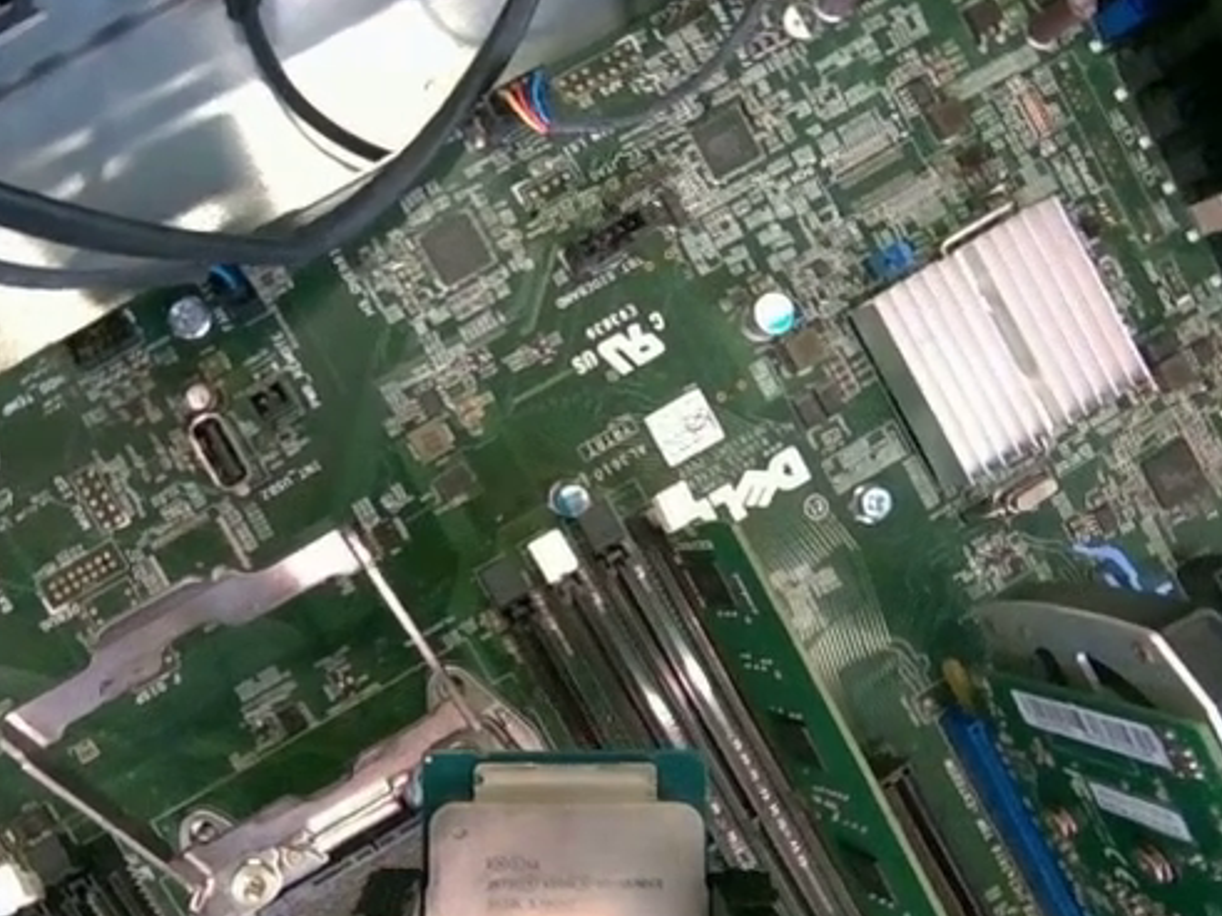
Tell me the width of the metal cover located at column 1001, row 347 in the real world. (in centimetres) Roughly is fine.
approx. 5 centimetres

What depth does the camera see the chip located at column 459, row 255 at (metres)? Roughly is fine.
approx. 0.19 metres

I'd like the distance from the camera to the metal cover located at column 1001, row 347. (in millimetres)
approx. 192 millimetres

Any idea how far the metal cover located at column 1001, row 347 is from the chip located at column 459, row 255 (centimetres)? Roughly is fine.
approx. 11 centimetres

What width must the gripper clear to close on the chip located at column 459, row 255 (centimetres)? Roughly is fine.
approx. 1 centimetre

